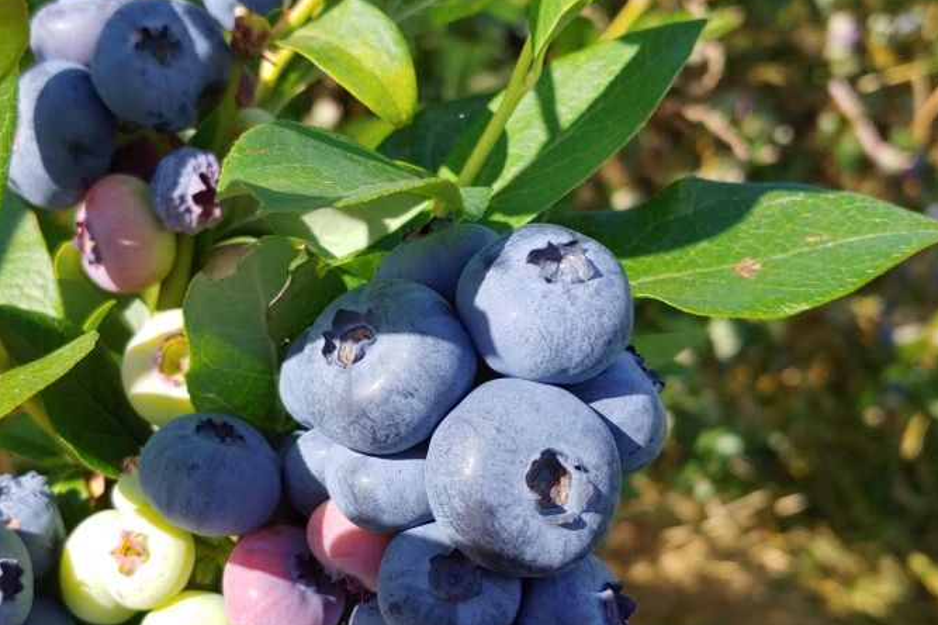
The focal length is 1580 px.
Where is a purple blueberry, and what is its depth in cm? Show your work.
Pixel: (523, 477)
Endpoints: (466, 396), (581, 559)
Apparent size = √((581 - 466)² + (559 - 396)²) = 199 px
True size ≈ 1.8 cm
Depth = focal length × true size / apparent size = 1580 × 1.8 / 199 = 14.3 cm
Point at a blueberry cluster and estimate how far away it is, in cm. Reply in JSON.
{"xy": [395, 508], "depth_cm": 14.9}
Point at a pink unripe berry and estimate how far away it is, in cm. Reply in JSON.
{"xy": [279, 591], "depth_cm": 16.2}
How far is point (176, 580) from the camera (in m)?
0.17
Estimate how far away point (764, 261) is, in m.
0.16
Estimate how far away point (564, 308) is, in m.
0.14
